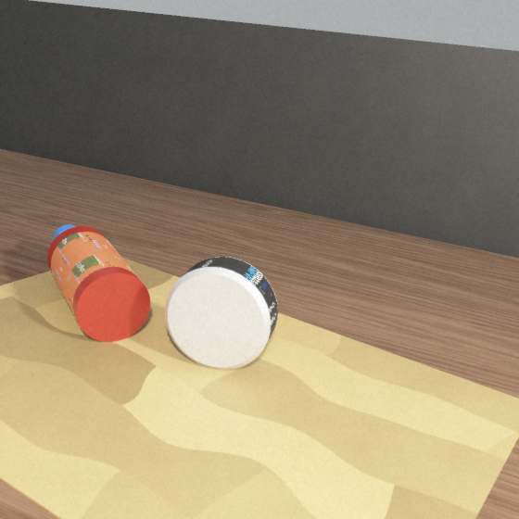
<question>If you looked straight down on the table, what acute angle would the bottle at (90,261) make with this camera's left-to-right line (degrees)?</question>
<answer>63</answer>
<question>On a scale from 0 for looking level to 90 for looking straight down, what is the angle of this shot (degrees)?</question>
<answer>19</answer>
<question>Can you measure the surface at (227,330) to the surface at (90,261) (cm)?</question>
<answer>14</answer>
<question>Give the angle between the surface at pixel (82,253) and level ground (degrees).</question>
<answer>24</answer>
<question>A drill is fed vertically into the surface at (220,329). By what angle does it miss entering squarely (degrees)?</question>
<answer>90</answer>
